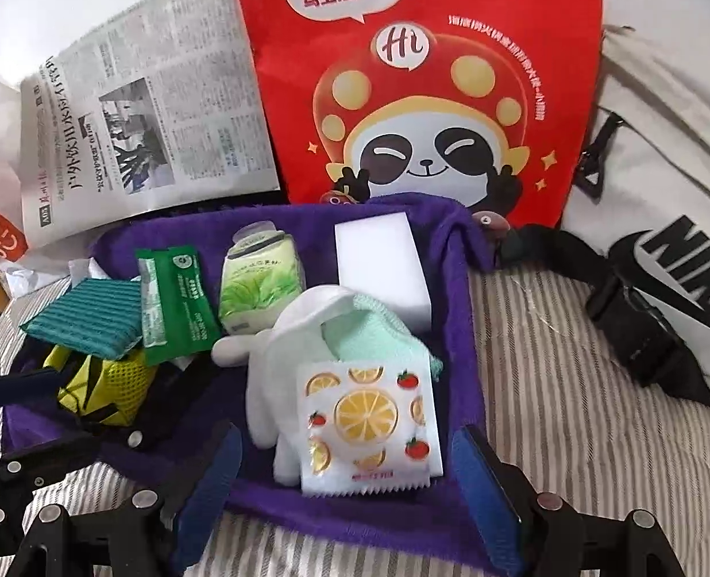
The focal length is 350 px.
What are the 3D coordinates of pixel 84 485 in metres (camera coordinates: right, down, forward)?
(-0.187, 0.127, 0.161)

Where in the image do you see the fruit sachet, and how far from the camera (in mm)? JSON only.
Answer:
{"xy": [369, 427], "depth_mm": 148}

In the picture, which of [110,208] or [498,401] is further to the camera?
[110,208]

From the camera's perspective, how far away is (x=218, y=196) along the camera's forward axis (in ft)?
0.93

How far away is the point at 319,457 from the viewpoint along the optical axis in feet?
0.46

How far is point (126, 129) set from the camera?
24.0 cm

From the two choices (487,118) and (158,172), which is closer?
(487,118)

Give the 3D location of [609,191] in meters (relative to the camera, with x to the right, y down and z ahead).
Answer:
(0.174, -0.074, 0.192)

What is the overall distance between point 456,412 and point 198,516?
12.2 cm

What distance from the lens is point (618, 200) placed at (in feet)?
0.61

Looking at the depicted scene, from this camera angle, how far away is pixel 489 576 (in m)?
0.12

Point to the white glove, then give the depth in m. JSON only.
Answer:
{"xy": [271, 395], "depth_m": 0.159}

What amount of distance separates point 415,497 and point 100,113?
371 mm

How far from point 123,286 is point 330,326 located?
0.609 feet

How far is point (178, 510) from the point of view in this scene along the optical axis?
2.36 inches

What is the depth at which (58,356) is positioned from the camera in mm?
195

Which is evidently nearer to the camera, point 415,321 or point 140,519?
point 140,519

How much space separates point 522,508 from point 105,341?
0.23m

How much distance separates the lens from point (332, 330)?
17.6 centimetres
